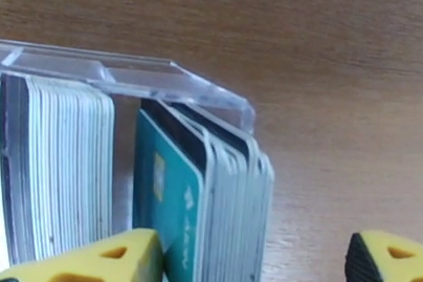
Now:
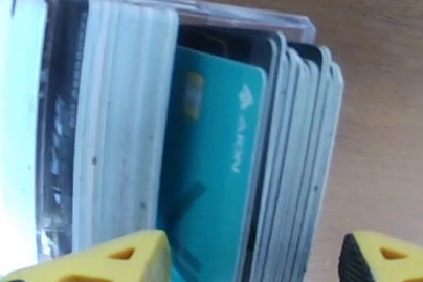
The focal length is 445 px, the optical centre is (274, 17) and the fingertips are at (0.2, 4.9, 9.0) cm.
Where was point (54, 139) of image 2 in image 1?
[21, 211]
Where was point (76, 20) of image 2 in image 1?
[23, 107]
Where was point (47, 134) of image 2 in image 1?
[14, 208]
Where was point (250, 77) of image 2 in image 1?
[191, 175]
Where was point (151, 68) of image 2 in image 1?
[92, 157]
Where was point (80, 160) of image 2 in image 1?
[39, 239]
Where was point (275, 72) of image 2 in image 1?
[207, 172]
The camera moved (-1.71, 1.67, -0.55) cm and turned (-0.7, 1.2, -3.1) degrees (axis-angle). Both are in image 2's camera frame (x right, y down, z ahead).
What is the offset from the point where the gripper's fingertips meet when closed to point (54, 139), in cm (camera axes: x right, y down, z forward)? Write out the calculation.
Same point in image 1: (21, 211)
Lens distortion: too large to triangulate
Depth by eye ~ 10.1 cm
Right of the camera ~ -5.7 cm
Down from the camera ~ 3.2 cm
Offset = (right, down, depth) - fingertips = (-5.7, 3.2, 10.1) - (0.2, 4.9, 9.0) = (-5.9, -1.7, 1.1) cm
Between the fingers? no
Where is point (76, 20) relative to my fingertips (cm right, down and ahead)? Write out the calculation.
Same point in image 1: (23, 107)
Lens distortion: too large to triangulate
Depth by eye ~ 9.8 cm
Right of the camera ~ -4.7 cm
Down from the camera ~ 0.1 cm
Offset = (right, down, depth) - fingertips = (-4.7, 0.1, 9.8) - (0.2, 4.9, 9.0) = (-4.9, -4.8, 0.8) cm
Between the fingers? no
